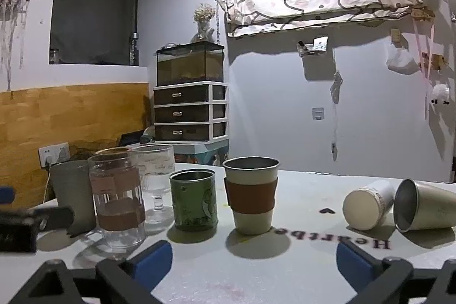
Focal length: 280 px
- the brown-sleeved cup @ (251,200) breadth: 71 millimetres
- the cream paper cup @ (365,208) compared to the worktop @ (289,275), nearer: the worktop
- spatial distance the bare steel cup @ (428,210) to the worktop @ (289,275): 222 millimetres
